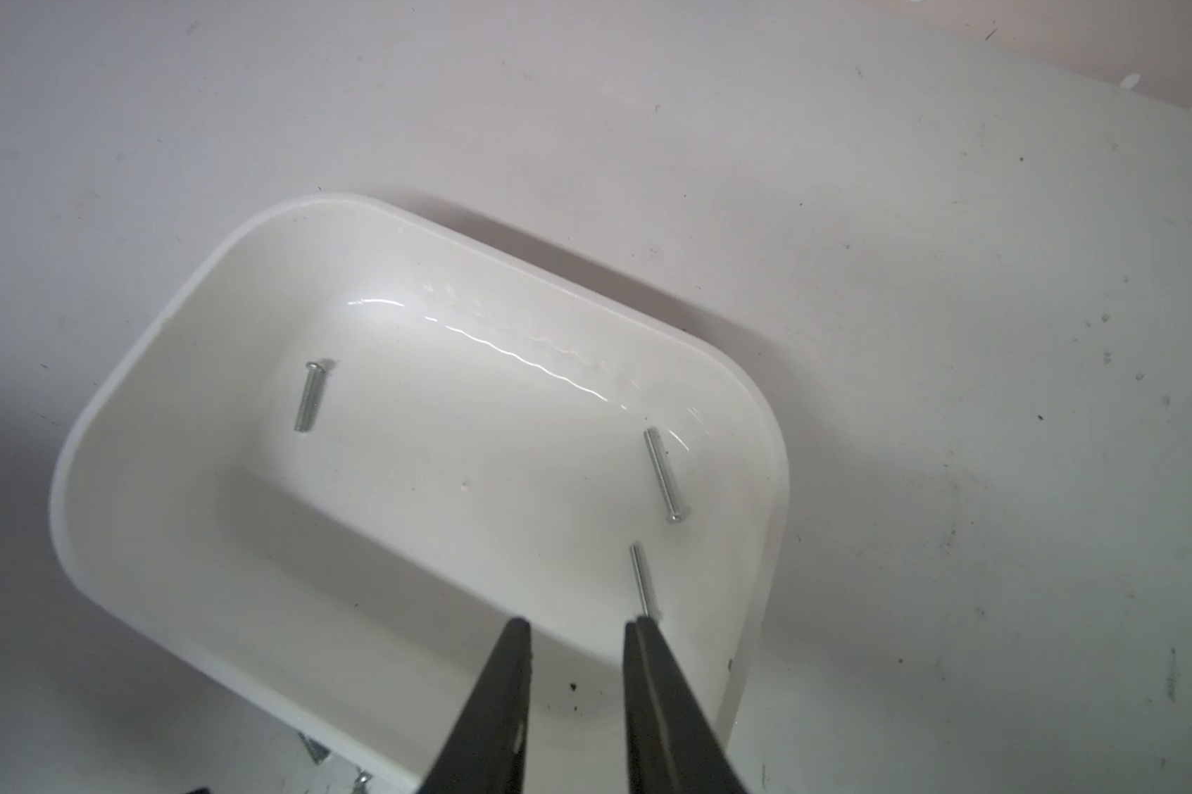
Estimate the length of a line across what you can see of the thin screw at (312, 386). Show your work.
Real size ≈ 3.3 cm
Endpoints: (304, 431), (317, 362)
Apparent size = √((317 − 304)² + (431 − 362)²) = 70 px
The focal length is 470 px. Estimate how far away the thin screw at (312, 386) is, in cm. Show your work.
Depth = focal length × real size ÷ apparent size = 470 × 3.3 ÷ 70 = 22.2 cm
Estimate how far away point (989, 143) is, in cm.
33.3
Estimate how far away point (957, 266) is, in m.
0.295
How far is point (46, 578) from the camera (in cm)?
20.9
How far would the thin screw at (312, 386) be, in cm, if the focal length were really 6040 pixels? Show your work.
Depth = focal length × real size ÷ apparent size = 6040 × 3.3 ÷ 70 = 284.7 cm
